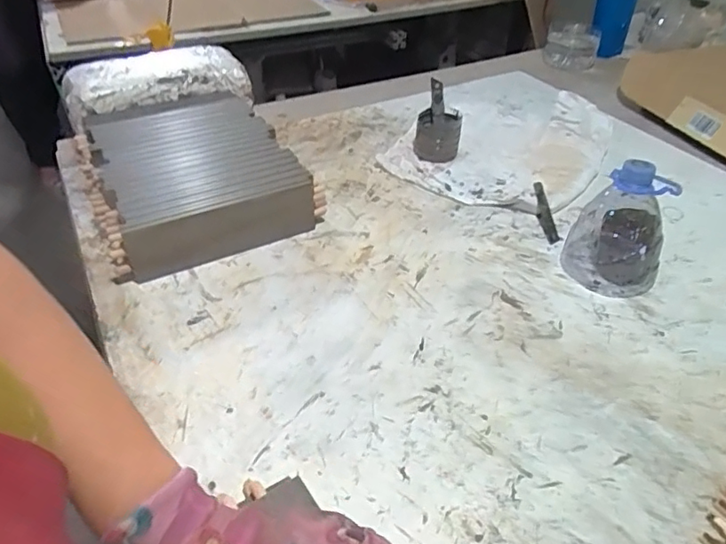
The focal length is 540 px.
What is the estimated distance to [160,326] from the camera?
0.548 meters

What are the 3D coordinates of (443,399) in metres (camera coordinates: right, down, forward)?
(0.071, 0.112, 0.471)

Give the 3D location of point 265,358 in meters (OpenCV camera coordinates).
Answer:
(-0.090, 0.080, 0.515)

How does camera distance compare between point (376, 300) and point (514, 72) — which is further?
point (514, 72)

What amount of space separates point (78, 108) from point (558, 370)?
723mm

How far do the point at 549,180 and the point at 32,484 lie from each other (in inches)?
27.51

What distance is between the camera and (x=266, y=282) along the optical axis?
59.7cm

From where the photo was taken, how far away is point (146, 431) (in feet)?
1.101

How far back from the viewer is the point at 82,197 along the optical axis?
744 millimetres

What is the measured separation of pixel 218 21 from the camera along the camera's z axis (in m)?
1.635

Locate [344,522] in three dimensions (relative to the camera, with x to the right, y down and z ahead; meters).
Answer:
(-0.011, 0.157, 0.342)

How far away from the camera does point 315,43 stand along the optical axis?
7.611 feet

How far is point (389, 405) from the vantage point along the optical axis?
469 millimetres

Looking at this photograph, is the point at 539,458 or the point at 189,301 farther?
the point at 189,301

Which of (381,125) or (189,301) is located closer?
(189,301)

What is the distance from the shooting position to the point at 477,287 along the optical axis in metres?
0.587

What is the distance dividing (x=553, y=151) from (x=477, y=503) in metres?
0.566

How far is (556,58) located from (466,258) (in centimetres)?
72.7

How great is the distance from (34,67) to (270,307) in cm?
240.7

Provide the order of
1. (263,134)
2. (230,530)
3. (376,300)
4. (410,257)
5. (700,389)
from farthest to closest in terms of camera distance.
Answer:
(263,134) > (410,257) > (376,300) > (700,389) > (230,530)

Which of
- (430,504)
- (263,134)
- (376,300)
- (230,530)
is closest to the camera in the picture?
(230,530)

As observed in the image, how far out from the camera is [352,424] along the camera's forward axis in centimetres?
45.3

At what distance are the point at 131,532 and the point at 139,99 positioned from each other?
2.235 feet
